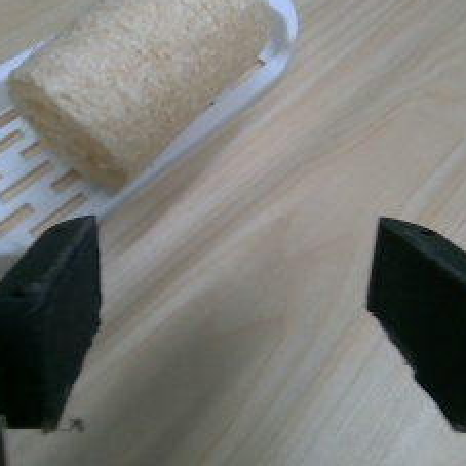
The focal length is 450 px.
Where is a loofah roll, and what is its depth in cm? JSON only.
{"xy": [113, 87], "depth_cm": 12.1}
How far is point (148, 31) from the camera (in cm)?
12.6
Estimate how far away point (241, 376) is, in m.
0.136
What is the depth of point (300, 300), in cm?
14.8
